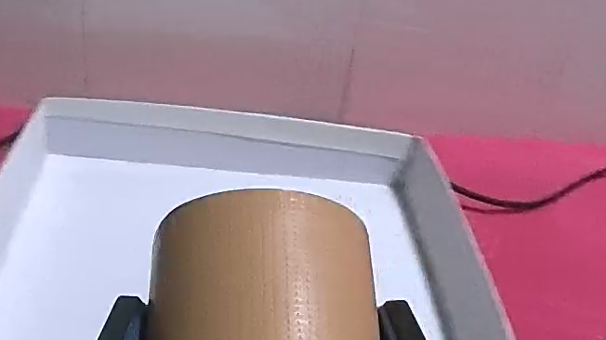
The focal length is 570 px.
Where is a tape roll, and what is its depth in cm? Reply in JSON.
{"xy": [264, 335], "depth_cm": 9.1}
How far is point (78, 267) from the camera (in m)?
0.29
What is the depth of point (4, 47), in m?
0.37
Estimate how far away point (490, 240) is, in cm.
35.8
